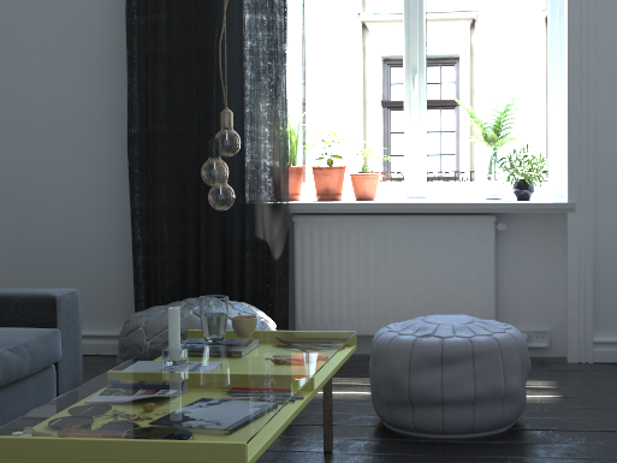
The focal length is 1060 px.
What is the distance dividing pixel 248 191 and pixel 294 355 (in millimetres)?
4184

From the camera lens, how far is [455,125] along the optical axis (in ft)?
18.1

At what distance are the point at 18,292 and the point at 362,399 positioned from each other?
1.42 meters

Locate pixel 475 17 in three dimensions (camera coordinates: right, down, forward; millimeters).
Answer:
(874, -1123, 5463)

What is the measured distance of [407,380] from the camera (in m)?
3.76

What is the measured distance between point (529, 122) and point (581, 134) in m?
0.58

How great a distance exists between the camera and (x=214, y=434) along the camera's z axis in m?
9.20

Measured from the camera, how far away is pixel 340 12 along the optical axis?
5.62 meters

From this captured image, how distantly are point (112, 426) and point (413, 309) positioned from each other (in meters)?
5.07

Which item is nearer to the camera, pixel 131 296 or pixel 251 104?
pixel 251 104

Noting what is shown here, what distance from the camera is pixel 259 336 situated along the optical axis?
31.1 feet

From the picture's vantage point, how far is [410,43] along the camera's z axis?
5.53 meters

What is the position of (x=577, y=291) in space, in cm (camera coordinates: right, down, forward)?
(128, 29, 496)

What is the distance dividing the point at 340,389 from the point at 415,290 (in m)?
0.80

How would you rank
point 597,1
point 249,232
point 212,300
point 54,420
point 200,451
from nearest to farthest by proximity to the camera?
point 200,451, point 212,300, point 597,1, point 249,232, point 54,420

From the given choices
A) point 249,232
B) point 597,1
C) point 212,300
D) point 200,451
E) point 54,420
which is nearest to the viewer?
point 200,451

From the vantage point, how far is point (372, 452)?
363 centimetres

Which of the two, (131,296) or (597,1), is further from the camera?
(131,296)

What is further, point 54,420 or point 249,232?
point 54,420

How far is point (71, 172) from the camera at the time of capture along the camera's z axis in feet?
18.0

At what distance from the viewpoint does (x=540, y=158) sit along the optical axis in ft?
17.0

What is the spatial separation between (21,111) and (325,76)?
1558 millimetres

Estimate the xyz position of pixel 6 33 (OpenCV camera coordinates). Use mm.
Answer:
(-1516, -1006, 5500)
